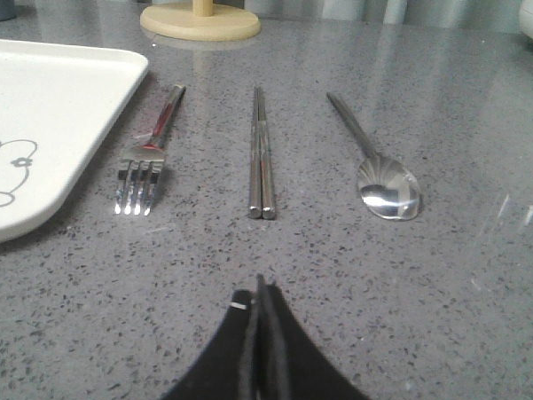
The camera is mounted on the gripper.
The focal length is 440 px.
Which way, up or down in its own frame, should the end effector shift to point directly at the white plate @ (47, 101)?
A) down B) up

B

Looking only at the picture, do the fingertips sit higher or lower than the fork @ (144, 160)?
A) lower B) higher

A

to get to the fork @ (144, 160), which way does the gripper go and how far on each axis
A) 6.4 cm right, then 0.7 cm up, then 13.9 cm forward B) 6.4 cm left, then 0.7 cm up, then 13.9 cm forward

B

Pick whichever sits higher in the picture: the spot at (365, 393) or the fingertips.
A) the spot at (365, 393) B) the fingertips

B

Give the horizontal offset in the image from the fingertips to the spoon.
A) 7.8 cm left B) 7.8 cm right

B

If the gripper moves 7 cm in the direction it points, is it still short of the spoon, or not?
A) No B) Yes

B

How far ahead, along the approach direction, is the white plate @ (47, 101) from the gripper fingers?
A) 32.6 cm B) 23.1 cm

B

